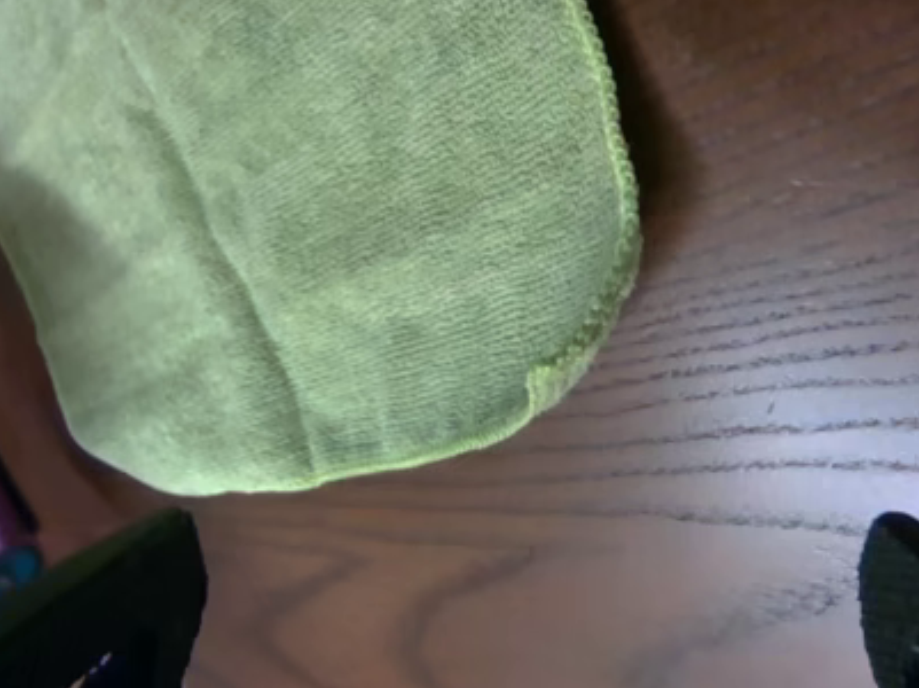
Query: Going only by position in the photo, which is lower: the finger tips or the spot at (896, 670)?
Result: The spot at (896, 670).
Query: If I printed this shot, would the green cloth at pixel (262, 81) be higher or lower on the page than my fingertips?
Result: Higher.
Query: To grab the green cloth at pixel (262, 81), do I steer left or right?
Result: Left.
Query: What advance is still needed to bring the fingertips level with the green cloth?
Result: 14.1 cm.
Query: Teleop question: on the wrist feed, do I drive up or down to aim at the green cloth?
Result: Up.
